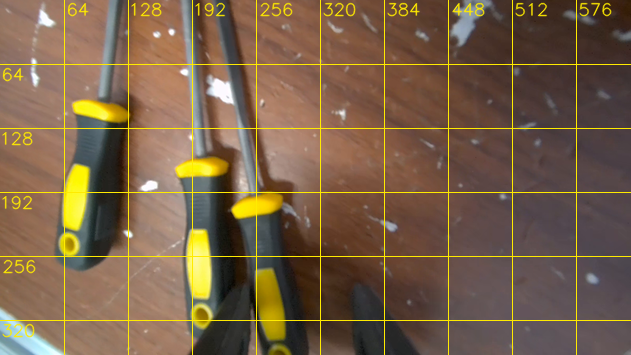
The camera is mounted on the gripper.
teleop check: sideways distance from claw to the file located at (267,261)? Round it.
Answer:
1 centimetre to the left.
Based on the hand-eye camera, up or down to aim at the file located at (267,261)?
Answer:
Up.
